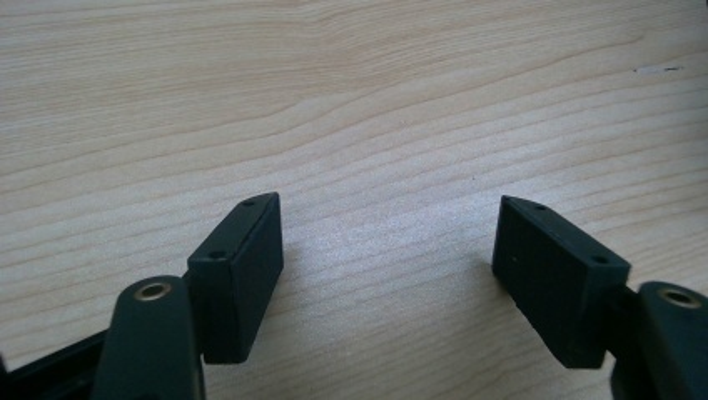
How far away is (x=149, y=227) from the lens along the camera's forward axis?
11.3cm

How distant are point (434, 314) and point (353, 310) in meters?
0.023

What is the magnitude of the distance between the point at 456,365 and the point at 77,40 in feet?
0.639

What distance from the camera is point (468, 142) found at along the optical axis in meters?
0.131

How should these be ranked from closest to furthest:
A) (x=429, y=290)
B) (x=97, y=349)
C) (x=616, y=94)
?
(x=97, y=349), (x=429, y=290), (x=616, y=94)

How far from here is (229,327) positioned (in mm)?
69

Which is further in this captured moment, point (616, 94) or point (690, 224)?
point (616, 94)

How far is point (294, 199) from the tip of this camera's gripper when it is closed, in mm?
31

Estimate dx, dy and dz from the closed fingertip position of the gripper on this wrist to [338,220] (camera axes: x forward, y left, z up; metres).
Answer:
(0.002, 0.015, 0.001)

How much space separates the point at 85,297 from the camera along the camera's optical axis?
10.2cm

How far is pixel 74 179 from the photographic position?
12.1cm

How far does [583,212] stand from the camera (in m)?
0.117

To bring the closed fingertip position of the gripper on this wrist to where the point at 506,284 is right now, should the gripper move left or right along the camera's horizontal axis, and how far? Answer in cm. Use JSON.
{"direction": "right", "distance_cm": 3.2}

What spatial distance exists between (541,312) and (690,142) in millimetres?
113

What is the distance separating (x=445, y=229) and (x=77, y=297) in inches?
4.32

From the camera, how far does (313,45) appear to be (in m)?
0.156

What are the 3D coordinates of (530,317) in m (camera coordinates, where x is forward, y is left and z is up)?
(0.077, -0.038, -0.025)

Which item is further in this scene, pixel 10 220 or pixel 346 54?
pixel 346 54

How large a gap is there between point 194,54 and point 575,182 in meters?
0.157

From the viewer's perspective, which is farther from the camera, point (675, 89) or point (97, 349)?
point (675, 89)

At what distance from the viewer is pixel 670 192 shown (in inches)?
4.77

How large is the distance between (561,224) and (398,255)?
4.8cm

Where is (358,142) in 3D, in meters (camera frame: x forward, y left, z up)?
(0.131, -0.001, 0.021)

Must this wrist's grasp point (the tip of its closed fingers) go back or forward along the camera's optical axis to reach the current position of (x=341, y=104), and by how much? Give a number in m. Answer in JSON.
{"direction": "forward", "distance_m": 0.026}

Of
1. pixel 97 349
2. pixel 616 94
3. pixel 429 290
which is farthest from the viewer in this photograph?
pixel 616 94

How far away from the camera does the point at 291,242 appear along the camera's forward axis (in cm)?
11.1

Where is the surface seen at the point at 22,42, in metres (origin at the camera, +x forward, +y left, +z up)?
(0.155, 0.142, 0.068)
